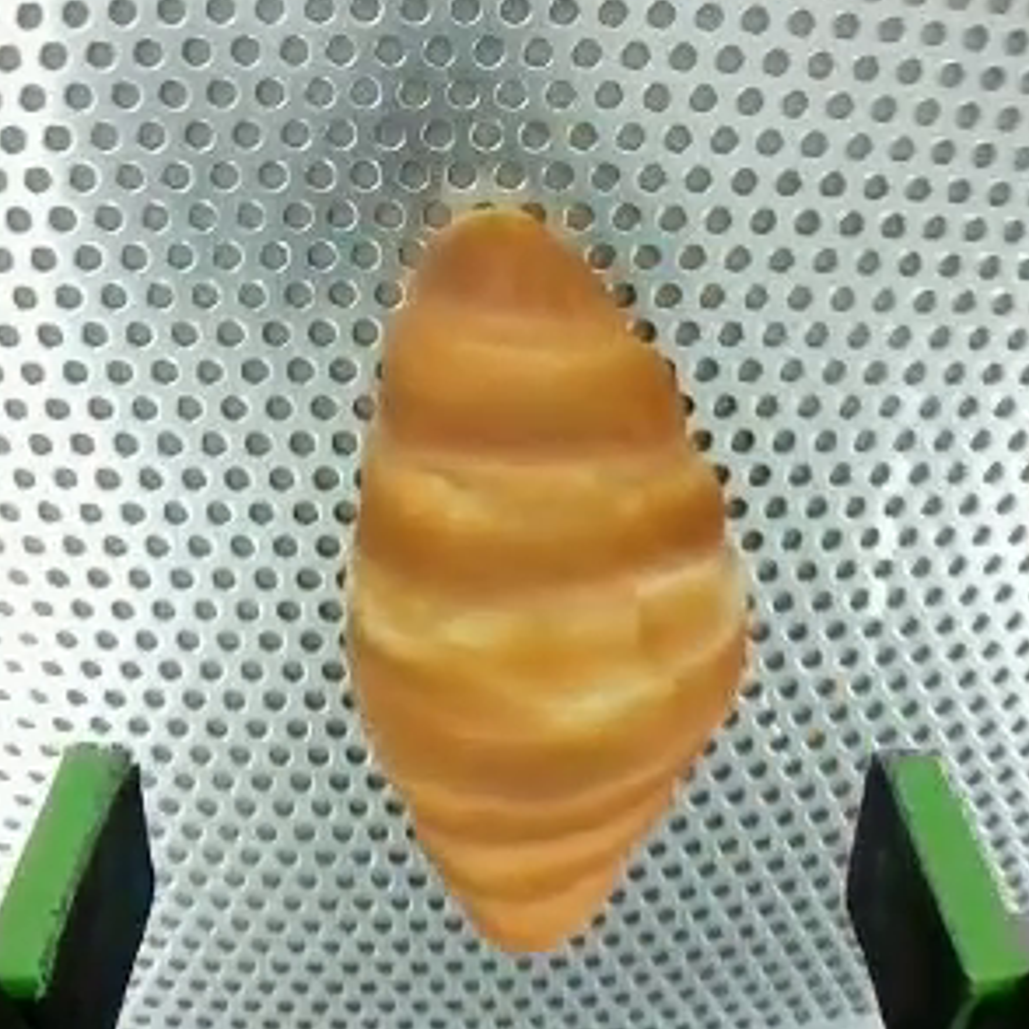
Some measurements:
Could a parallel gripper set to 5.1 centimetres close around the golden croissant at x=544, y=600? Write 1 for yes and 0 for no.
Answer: 0
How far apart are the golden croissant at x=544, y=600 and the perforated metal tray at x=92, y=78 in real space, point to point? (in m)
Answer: That's roughly 0.112 metres.
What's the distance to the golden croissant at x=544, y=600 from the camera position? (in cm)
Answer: That's 19.0 centimetres.
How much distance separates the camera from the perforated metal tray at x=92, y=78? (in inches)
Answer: 7.8 inches, roughly.
